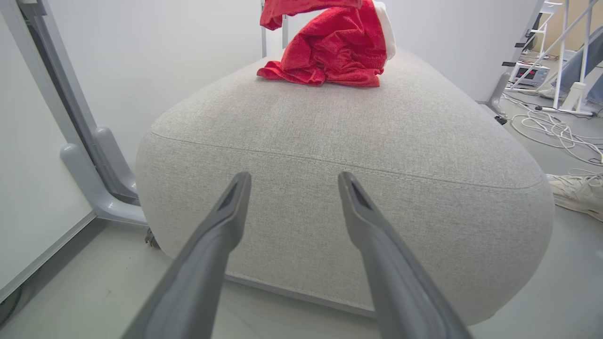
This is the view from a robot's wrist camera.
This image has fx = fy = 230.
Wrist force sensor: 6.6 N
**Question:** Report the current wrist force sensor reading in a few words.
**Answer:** 6.6 N

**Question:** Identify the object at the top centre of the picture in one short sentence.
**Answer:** It is a piece of bright red fabric with a white part on its right side.

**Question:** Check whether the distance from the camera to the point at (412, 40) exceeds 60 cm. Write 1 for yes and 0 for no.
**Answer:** 1

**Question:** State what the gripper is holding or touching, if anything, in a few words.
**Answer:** Nothing

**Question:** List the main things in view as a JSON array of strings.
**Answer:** ["gripper fingers", "grey upholstered seat", "red fabric", "white panels", "grey metal stand", "white cables", "floor"]

